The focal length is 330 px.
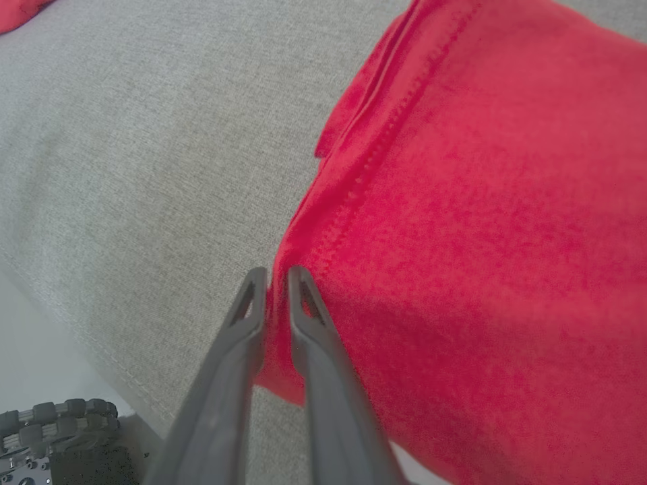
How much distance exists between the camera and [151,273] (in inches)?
6.06

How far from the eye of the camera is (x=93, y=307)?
0.529 ft

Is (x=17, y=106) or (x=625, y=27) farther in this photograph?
(x=17, y=106)

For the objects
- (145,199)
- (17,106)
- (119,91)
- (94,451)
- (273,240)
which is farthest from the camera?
(94,451)

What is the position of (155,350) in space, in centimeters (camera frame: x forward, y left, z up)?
(14.4, 7.9, -5.1)

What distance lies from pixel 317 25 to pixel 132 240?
151mm

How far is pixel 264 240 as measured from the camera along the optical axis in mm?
143

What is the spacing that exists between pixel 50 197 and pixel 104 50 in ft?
0.381

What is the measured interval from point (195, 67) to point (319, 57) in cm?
7.6

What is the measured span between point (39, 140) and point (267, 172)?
0.185 metres

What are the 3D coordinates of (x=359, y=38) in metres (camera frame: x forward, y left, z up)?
(0.174, -0.018, 0.102)

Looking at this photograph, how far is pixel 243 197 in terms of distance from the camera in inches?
6.03

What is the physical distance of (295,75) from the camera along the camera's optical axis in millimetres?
173

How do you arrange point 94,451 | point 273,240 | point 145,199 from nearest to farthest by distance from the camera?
point 273,240
point 145,199
point 94,451

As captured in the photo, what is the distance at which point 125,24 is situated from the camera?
0.766 ft

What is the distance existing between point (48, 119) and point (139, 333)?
0.593 ft

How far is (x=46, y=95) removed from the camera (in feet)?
0.745

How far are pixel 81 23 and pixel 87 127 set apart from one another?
12.7 centimetres

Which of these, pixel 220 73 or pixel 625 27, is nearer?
pixel 625 27

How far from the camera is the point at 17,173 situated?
20.9 centimetres

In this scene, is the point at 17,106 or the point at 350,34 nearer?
the point at 350,34

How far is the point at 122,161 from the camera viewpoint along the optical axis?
18.1cm

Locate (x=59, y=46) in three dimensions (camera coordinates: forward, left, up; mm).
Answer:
(248, 211, 159)
